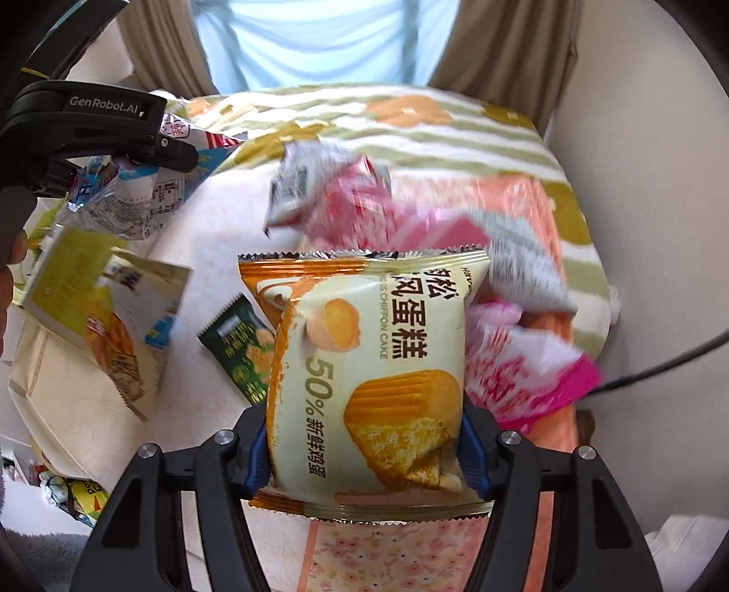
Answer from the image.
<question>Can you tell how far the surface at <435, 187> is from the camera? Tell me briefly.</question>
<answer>The surface at <435, 187> appears at a camera distance of 264 mm.</answer>
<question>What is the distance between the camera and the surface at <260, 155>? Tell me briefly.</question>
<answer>The z-distance from the camera to the surface at <260, 155> is 602 mm.</answer>
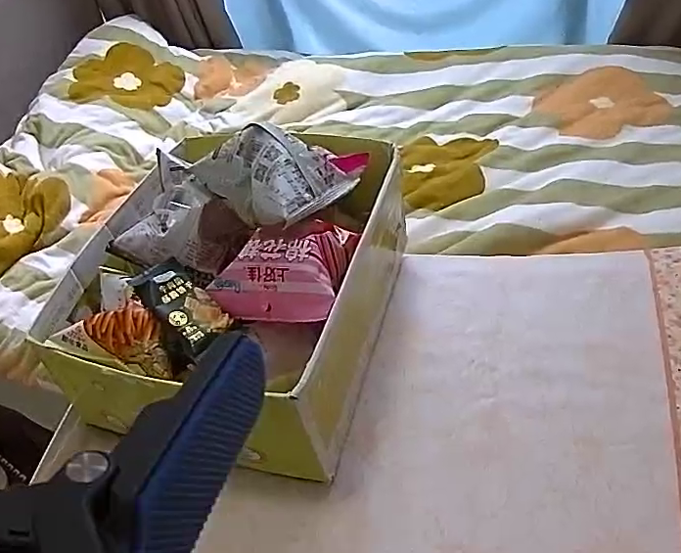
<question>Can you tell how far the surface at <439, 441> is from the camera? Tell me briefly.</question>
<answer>The surface at <439, 441> appears at a camera distance of 440 mm.</answer>
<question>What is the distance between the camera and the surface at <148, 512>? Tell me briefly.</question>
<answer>The z-distance from the camera to the surface at <148, 512> is 84 mm.</answer>
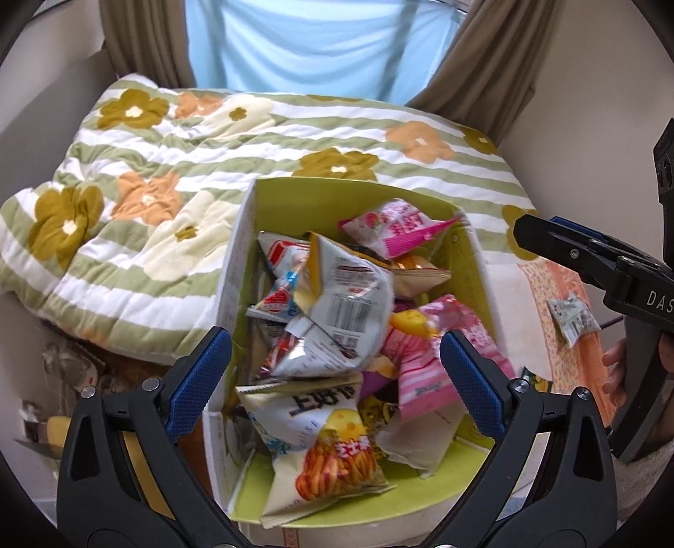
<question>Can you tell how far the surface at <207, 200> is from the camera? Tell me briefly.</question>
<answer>The surface at <207, 200> appears at a camera distance of 599 mm.</answer>
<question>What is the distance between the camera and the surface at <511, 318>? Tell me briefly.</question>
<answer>The z-distance from the camera to the surface at <511, 318> is 357 mm.</answer>
